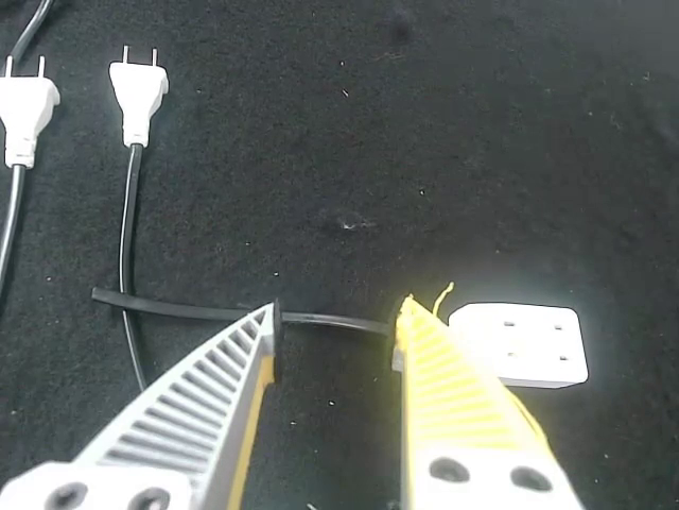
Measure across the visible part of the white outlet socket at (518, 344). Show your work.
Physical span: about 3.2 cm
Opposite edges: (516, 385), (520, 304)
Span in pixels = sqrt((520 - 516)^2 + (385 - 304)^2) = 81 px
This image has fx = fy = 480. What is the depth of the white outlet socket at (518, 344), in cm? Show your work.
Depth = focal length * physical span / span in pixels = 480 * 3.2 / 81 = 19.0 cm
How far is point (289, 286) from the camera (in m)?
0.197
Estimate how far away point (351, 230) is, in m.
0.215
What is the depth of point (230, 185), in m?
0.215
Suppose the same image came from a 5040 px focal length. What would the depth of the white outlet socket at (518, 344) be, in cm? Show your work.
Depth = focal length * physical span / span in pixels = 5040 * 3.2 / 81 = 199.1 cm
